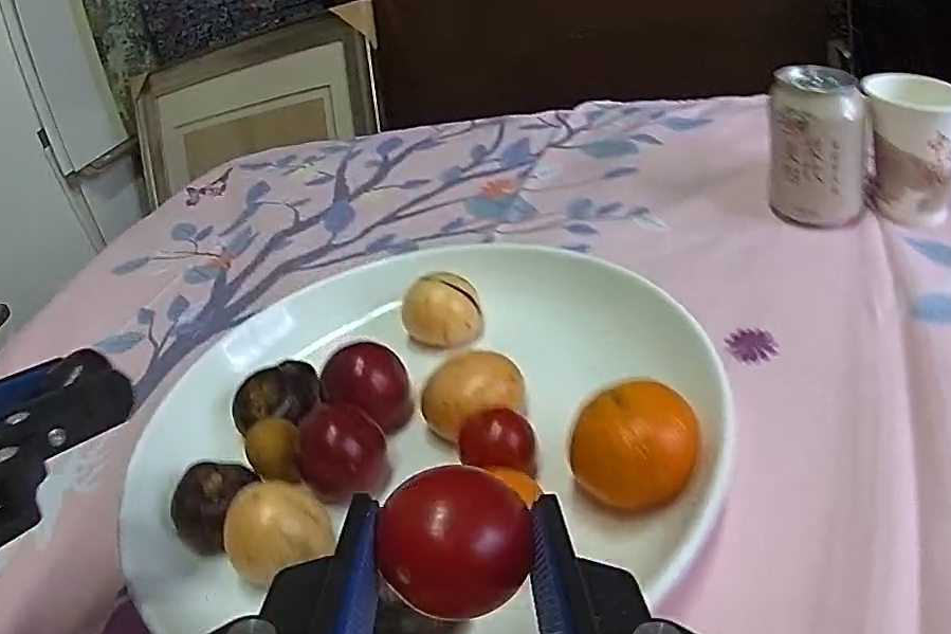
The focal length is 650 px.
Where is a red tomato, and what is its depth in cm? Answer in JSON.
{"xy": [454, 541], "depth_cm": 10.8}
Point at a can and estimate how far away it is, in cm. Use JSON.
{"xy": [816, 147], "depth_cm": 32.7}
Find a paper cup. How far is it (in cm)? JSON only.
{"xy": [911, 147], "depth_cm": 30.5}
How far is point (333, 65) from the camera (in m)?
1.16
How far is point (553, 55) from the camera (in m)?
1.06
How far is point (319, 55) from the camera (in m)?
1.16
